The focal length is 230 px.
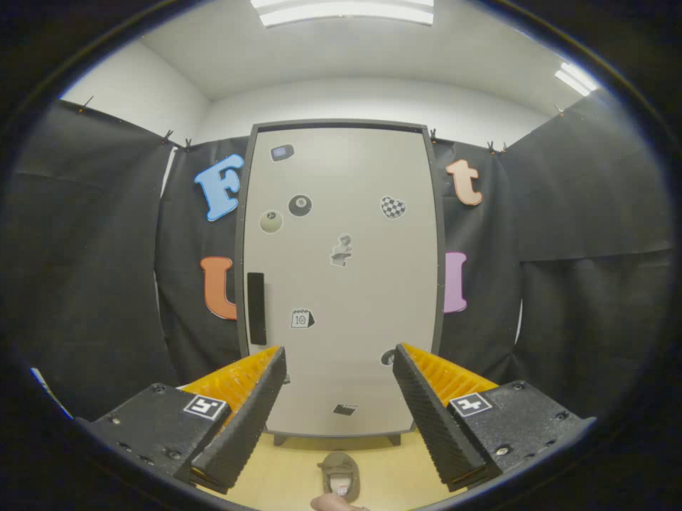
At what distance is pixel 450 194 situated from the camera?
39.74 inches

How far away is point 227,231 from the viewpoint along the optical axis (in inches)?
38.93

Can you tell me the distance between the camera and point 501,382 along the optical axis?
760mm

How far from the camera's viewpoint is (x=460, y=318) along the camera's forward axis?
3.173 feet

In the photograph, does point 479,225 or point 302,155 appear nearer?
point 302,155

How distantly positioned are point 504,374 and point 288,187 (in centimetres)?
131.7

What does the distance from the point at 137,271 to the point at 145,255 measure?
10.3 cm

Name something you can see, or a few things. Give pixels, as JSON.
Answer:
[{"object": "tall pale grey shoe cabinet", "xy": [339, 177]}, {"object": "light wooden floor", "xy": [283, 475]}, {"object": "small brownish slipper-like shoe", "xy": [339, 474]}, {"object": "black vertical bar handle", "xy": [256, 309]}]

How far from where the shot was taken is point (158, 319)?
81.6 centimetres

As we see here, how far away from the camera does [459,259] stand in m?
0.982

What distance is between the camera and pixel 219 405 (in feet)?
0.201

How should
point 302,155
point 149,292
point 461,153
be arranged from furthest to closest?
point 461,153, point 149,292, point 302,155

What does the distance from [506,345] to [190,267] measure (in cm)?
163.5

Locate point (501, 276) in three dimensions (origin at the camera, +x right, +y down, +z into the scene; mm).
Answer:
(796, 115, 924)

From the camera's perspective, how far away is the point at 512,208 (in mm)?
860

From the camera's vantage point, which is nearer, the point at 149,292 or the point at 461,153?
the point at 149,292

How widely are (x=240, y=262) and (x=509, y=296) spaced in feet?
3.785

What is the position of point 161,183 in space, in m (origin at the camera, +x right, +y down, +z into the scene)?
(-0.942, -0.445, 0.866)
